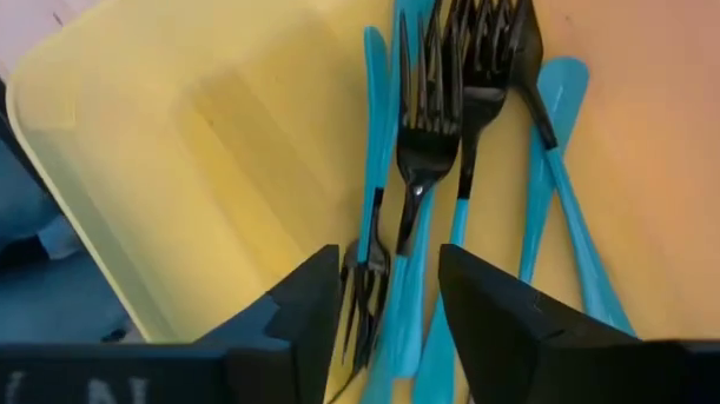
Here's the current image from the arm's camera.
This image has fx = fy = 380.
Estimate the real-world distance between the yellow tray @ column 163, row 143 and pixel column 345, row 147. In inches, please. About 3.4 inches
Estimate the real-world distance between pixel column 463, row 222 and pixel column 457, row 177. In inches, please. About 0.8 inches
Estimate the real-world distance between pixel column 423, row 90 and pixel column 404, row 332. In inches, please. About 4.2 inches
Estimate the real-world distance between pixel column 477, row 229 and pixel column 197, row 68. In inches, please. About 5.7 inches
